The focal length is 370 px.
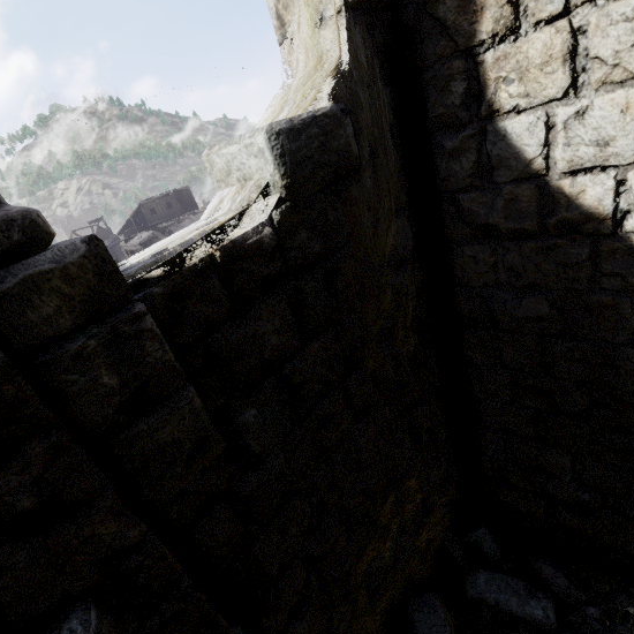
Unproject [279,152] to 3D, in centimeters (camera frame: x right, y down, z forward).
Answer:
(-23, -96, 221)

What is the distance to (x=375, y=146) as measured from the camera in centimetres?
296

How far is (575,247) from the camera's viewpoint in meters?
3.01

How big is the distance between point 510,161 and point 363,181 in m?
1.15

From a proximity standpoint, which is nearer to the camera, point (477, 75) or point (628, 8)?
point (628, 8)

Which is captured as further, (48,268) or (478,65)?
(478,65)

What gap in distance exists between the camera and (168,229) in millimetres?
44008

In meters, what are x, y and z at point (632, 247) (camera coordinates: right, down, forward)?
(2.24, -0.49, 2.80)

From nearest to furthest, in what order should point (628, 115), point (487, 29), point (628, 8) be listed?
point (628, 8) → point (628, 115) → point (487, 29)

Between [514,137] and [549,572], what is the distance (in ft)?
16.0

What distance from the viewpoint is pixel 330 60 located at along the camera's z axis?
268cm

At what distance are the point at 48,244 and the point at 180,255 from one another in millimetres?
587

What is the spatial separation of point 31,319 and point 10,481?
0.56 metres

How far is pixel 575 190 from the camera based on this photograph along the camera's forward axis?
2.83m

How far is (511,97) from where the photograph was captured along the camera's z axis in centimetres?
278

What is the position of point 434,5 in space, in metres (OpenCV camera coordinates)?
(0.82, -2.21, 2.79)

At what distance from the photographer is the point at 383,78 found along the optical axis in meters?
2.96

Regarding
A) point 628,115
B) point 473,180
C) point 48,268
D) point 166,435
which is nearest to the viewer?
point 48,268

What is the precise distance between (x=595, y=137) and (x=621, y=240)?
751 mm

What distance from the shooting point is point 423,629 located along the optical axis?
12.4 ft

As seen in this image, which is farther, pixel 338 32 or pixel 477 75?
pixel 477 75

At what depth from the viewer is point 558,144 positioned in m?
2.75

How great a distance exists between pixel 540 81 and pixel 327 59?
4.73 feet
